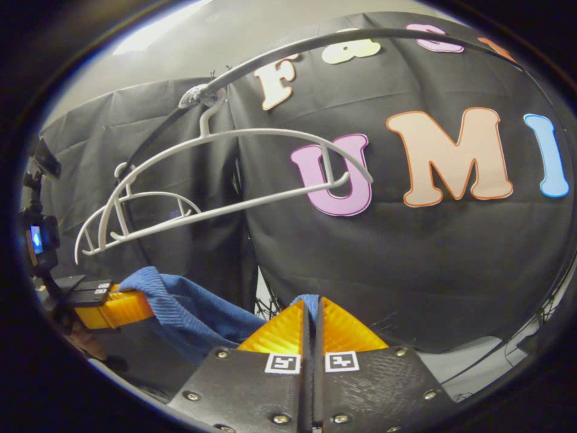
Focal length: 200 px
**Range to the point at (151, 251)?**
61 centimetres

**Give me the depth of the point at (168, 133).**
69 centimetres

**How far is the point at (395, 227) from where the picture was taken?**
53 centimetres

